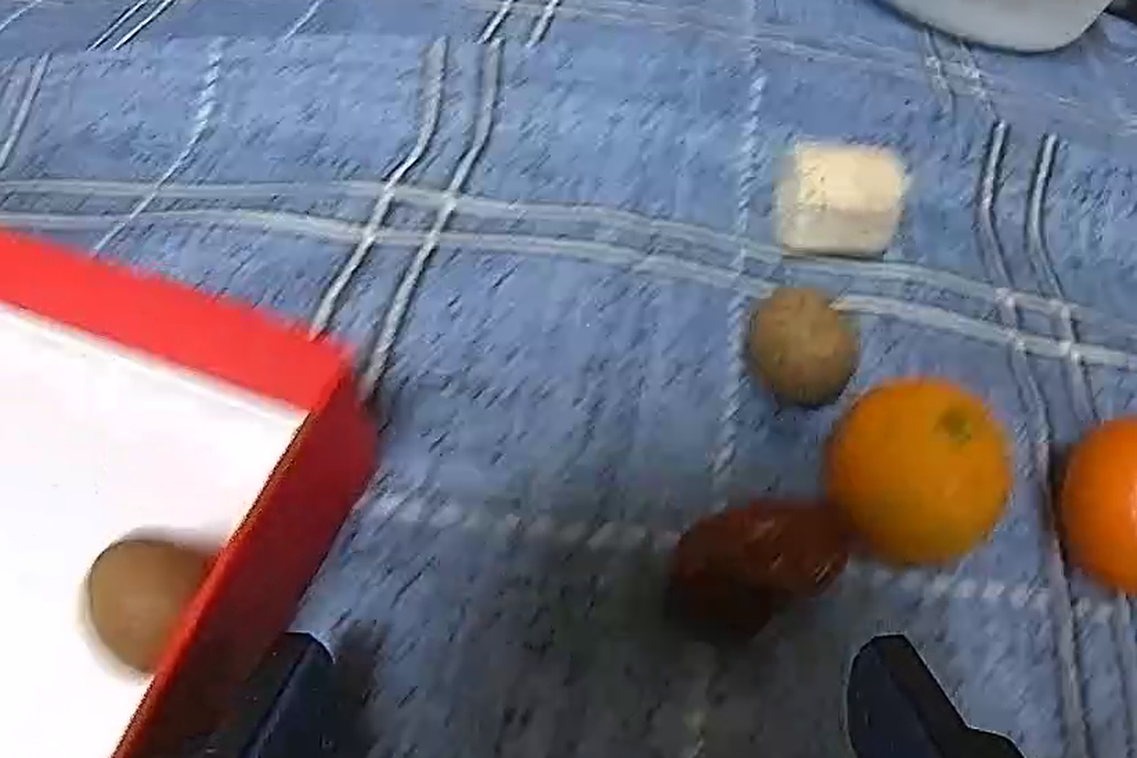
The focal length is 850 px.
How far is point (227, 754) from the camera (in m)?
0.08
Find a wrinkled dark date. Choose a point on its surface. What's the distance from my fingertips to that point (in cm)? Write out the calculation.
Where the fingertips would meet: at (576, 651), depth ≈ 13.1 cm
Wrinkled dark date: at (746, 560), depth ≈ 12.9 cm
Forward = object depth - fingertip depth = 12.9 - 13.1 = -0.2 cm
Right of the fingertips ≈ 2.6 cm
Down from the fingertips ≈ -1.5 cm
Distance = √(forward² + right² + down²) = √((-0.2)² + 2.6² + (-1.5)²) = 3.0 cm
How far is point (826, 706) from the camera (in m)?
0.13
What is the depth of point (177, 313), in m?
0.14
